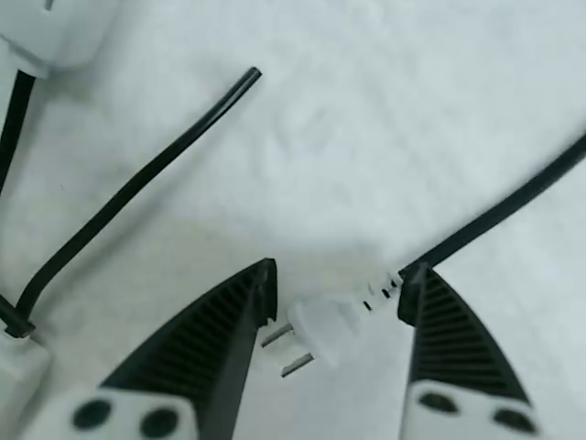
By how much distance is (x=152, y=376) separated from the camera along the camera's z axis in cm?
8.2

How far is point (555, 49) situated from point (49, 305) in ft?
0.647

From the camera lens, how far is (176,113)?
136 millimetres

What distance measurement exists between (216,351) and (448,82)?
9.7cm

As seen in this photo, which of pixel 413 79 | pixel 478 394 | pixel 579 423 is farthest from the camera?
pixel 579 423

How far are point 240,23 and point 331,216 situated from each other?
66 millimetres

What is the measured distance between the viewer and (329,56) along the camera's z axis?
12.4 centimetres

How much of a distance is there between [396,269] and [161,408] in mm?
92

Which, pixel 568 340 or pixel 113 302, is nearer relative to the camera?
pixel 568 340

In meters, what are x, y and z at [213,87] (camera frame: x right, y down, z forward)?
(-0.024, -0.040, 0.132)

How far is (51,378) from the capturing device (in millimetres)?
183

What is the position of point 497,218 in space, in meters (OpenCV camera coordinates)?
(0.065, 0.002, 0.130)

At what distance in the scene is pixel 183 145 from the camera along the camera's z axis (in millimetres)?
133

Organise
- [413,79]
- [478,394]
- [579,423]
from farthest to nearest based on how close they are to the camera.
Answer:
[579,423]
[413,79]
[478,394]

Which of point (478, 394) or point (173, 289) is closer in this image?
point (478, 394)

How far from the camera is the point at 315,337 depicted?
0.505ft

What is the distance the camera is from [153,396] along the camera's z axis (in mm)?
75

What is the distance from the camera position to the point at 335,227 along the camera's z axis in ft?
0.461

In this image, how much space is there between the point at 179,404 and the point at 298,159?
83 mm

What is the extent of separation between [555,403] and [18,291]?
20.7 centimetres

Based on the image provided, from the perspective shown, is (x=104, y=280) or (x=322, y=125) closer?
(x=322, y=125)

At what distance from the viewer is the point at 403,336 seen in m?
0.148

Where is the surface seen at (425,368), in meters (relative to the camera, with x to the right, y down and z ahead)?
(0.028, 0.031, 0.084)
